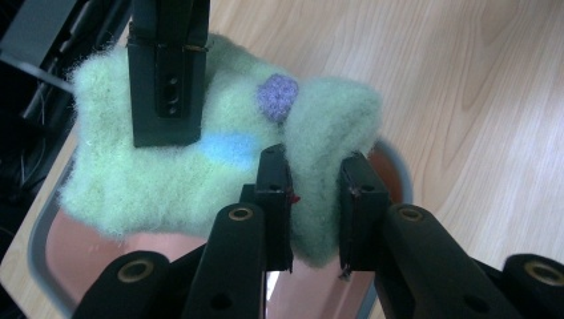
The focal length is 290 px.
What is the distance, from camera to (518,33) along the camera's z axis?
8.76 inches

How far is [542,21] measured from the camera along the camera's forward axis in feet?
0.717

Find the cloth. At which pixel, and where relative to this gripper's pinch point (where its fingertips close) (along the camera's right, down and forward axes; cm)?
(153, 173), offset (-5.8, -0.2, -0.5)

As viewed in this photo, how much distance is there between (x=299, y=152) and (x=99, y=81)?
2.89 inches

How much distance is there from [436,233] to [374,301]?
160 mm

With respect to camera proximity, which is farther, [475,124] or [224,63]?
[475,124]

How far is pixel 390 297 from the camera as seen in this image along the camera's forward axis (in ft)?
0.226

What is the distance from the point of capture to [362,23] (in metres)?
0.280

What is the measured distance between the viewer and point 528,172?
0.196m

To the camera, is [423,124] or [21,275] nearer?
[423,124]

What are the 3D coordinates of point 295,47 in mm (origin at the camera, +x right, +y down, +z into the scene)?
(15, -119, 304)

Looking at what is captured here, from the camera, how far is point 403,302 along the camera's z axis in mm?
63

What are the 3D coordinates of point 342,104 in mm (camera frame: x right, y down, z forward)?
(19, -17, 90)

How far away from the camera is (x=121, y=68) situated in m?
0.099

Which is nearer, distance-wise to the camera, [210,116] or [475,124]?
[210,116]

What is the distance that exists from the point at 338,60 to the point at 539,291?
257mm

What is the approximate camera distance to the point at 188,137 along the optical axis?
100mm

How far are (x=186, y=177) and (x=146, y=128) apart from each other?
0.024 m
